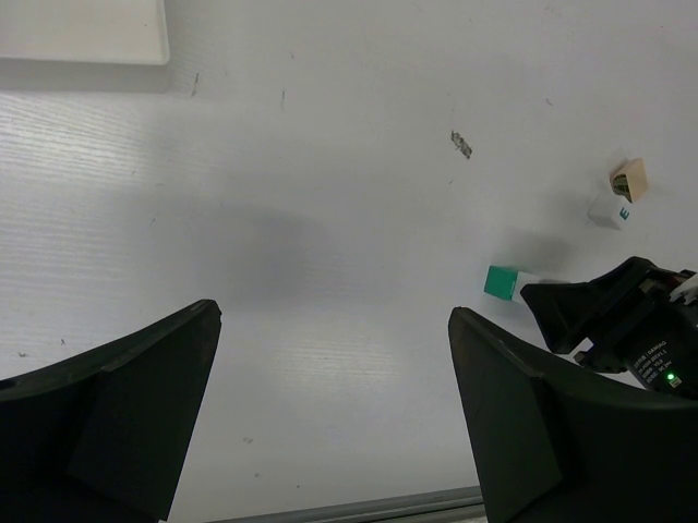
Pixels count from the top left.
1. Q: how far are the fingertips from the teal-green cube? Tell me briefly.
It measures 332 mm.
